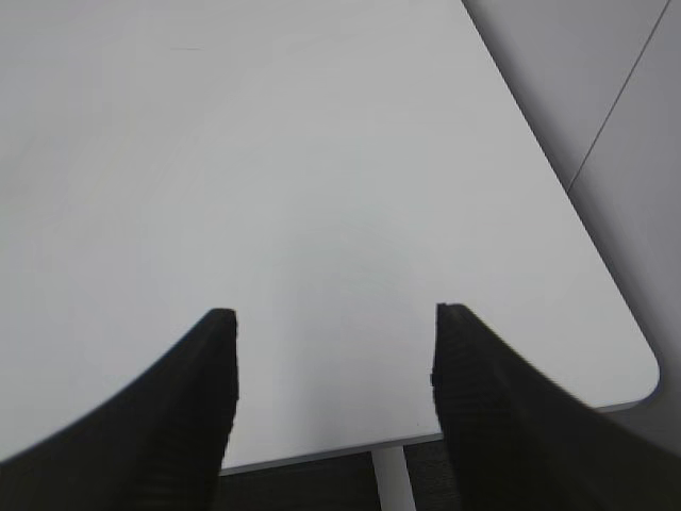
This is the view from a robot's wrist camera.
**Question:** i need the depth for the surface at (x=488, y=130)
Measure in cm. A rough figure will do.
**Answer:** 50 cm

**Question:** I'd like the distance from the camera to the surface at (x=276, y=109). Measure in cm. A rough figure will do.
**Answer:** 51 cm

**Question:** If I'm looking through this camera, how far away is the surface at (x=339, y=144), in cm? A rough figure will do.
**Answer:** 49 cm

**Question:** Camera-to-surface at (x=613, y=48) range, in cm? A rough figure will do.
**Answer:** 41 cm

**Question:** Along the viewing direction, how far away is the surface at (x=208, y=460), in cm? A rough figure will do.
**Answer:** 10 cm

